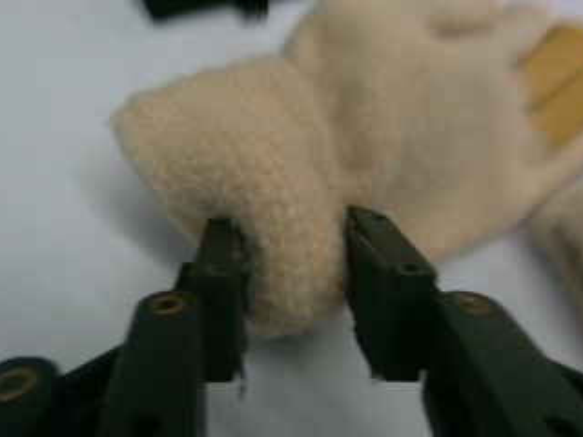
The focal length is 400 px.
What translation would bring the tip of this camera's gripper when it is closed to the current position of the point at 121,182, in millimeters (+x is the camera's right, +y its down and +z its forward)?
(-55, -18, 11)

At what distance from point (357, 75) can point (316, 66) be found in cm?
1.4

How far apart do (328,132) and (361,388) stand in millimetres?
72

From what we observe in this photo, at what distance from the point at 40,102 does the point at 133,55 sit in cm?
3.8

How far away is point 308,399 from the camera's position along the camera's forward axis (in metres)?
0.110

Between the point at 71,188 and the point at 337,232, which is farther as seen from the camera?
the point at 71,188

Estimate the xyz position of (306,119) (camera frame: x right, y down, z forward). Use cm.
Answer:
(0.4, -2.4, 9.7)

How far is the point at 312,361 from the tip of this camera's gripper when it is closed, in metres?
0.035

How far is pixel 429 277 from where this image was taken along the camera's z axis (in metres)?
0.071

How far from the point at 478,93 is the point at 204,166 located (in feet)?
0.276

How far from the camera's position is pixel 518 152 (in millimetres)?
121

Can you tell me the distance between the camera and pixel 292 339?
116mm

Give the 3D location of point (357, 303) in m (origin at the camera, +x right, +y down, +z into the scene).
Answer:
(0.014, 0.018, 0.085)

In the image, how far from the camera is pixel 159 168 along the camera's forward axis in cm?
8.5

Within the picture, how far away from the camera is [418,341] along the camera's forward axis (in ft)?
0.244

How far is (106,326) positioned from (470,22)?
155 mm

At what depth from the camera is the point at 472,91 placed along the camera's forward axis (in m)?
0.118

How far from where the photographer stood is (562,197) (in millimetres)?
129

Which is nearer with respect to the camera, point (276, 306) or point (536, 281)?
point (276, 306)

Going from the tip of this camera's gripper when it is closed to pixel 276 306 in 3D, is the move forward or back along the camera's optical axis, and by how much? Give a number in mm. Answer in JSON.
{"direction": "back", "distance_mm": 30}

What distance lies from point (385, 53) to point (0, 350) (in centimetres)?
13.2

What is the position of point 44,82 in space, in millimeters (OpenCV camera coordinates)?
(-88, -48, 134)

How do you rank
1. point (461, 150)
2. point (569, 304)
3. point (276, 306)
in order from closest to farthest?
point (276, 306) < point (461, 150) < point (569, 304)

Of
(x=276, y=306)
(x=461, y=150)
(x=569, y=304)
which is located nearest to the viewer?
(x=276, y=306)

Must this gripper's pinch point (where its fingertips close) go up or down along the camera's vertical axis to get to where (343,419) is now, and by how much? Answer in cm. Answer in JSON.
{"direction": "down", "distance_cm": 4.9}

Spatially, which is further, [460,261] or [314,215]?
[460,261]

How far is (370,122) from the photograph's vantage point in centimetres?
10.2
